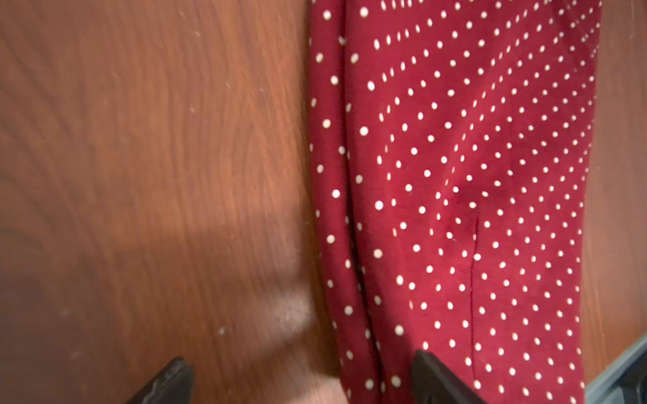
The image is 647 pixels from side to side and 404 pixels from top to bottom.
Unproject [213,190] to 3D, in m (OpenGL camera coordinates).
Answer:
(-0.045, 0.004, -0.103)

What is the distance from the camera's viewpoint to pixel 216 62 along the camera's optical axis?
107 millimetres

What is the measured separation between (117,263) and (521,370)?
21.1cm

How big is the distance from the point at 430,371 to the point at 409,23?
14.6 cm

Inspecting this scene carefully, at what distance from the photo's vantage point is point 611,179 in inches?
9.96

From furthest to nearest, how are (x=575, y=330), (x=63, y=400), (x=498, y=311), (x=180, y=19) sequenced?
1. (x=575, y=330)
2. (x=498, y=311)
3. (x=180, y=19)
4. (x=63, y=400)

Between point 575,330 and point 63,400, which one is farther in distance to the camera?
point 575,330

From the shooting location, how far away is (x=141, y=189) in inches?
3.61

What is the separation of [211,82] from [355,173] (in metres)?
0.069

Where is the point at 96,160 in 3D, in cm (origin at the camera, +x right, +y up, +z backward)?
(-8.1, 1.4, -8.6)

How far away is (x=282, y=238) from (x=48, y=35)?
10.6 cm

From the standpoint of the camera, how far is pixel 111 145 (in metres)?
0.089

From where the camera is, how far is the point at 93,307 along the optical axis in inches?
3.26

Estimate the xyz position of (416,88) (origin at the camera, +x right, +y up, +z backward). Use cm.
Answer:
(4.8, 5.5, -14.1)

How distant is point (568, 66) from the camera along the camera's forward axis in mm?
206

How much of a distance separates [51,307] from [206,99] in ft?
0.287

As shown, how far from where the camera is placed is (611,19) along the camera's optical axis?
0.263m

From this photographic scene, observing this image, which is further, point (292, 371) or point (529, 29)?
point (529, 29)

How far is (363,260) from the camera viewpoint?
10.9 cm

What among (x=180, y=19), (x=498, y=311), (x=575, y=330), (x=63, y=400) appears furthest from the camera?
(x=575, y=330)

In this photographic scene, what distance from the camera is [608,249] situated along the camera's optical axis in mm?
246

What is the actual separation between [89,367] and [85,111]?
8.4cm

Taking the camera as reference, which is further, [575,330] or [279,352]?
[575,330]
